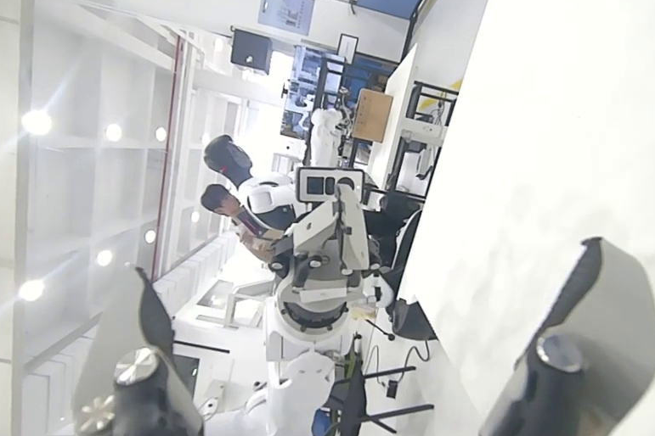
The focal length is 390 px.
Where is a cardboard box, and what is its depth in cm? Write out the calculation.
Position in the image: (371, 113)
Endpoints: (366, 139), (377, 92)
Span in pixels = √((377 − 366)² + (139 − 92)²) = 48 px
Physical span ≈ 22.4 cm
Depth = focal length × physical span ÷ span in pixels = 390 × 22.4 ÷ 48 = 182.0 cm
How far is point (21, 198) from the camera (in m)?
3.209
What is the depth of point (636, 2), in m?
0.274
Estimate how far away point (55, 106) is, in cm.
361.7
